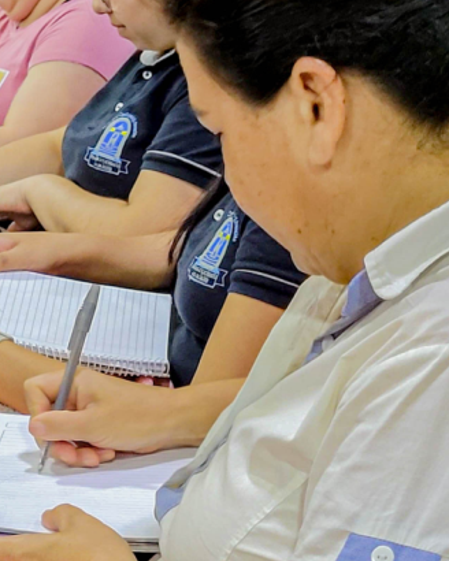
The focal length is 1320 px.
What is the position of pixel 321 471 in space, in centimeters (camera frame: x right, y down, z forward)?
(6, 12, 82)

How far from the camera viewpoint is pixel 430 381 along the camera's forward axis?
0.76 m

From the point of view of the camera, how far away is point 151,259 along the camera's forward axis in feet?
6.05

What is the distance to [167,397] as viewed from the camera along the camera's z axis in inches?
53.2

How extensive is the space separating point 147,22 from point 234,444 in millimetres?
1072

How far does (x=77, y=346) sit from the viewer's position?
1.38 m

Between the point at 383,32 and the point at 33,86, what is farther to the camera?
the point at 33,86

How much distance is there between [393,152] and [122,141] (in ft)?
3.69

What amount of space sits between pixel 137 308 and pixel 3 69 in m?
0.90

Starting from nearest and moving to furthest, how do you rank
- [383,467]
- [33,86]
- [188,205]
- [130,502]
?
[383,467] → [130,502] → [188,205] → [33,86]

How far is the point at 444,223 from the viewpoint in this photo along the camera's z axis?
845mm

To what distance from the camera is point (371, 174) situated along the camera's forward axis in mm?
884

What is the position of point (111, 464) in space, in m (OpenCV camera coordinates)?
(-0.11, 0.18, 1.30)

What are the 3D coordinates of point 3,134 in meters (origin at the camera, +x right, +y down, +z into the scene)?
(-0.39, -0.26, 2.32)

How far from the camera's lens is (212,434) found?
1.05 metres

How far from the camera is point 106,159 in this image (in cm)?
198

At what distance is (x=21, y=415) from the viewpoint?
1396 millimetres

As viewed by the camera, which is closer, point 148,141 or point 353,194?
point 353,194

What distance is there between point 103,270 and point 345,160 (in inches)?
39.6

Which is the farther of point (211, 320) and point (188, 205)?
point (188, 205)

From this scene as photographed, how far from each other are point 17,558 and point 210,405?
32 centimetres

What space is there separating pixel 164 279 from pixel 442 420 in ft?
3.72

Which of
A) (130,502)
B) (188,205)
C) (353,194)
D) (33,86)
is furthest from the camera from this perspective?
(33,86)
